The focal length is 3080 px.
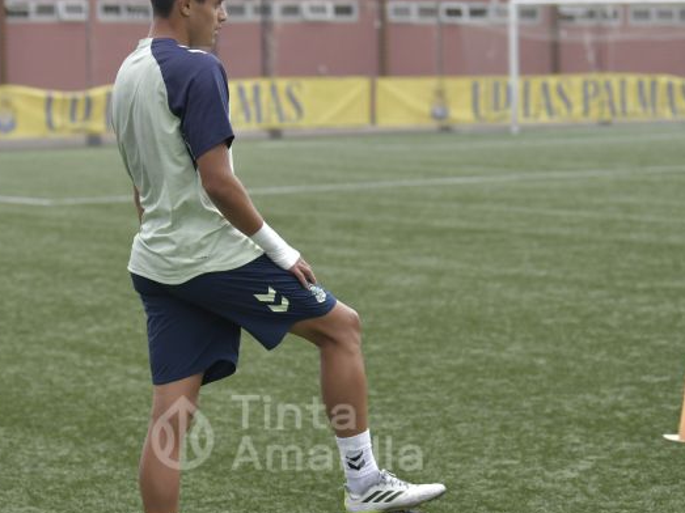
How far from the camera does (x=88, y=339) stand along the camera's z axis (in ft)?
62.1

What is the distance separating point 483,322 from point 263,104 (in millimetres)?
57213

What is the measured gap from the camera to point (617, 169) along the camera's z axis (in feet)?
149

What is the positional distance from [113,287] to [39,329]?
386 cm

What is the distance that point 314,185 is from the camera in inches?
1679

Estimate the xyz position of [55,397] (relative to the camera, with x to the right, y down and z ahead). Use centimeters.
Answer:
(-145, 71, 1549)

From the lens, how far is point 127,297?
22.4 metres

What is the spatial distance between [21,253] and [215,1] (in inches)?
759

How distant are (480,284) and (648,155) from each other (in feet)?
98.4

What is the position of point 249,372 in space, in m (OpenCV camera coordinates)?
(-0.51, 0.63, 16.80)

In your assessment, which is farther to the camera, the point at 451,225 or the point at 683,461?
the point at 451,225

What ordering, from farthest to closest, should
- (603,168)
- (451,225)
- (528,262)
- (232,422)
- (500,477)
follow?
1. (603,168)
2. (451,225)
3. (528,262)
4. (232,422)
5. (500,477)

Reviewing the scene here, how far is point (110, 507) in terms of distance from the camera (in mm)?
11398

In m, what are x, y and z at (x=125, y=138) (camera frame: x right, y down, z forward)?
(-0.64, -0.35, 9.06)

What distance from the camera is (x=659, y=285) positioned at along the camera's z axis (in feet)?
71.7

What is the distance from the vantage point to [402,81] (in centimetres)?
7997

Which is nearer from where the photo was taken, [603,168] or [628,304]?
[628,304]

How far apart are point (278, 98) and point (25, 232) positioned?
148ft

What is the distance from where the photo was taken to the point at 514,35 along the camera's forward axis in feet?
231

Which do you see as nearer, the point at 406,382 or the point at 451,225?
the point at 406,382

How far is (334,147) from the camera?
211 feet

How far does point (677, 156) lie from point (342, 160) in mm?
6448

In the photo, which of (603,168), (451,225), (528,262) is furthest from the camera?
(603,168)
